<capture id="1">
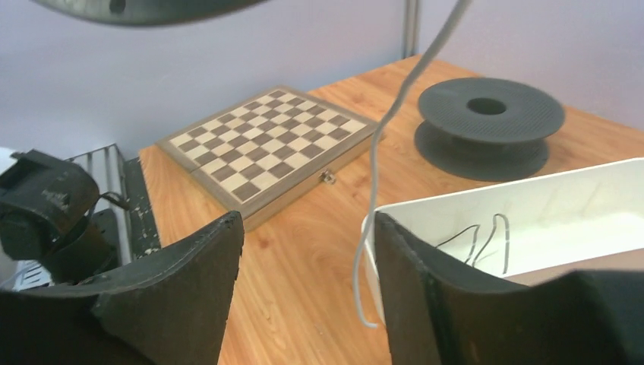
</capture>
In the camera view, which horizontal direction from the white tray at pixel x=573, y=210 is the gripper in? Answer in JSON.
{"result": "left"}
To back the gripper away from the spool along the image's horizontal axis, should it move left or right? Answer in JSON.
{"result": "left"}
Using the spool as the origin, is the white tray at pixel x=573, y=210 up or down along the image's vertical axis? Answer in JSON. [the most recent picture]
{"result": "down"}
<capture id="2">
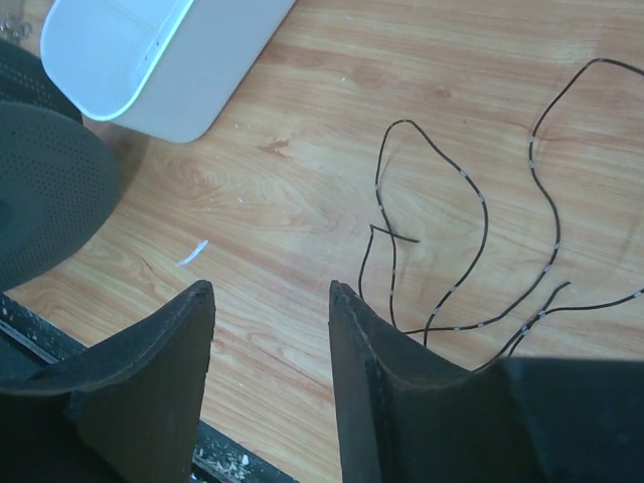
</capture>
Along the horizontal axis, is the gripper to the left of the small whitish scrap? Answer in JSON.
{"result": false}
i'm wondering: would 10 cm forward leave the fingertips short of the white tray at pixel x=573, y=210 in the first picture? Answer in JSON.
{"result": true}
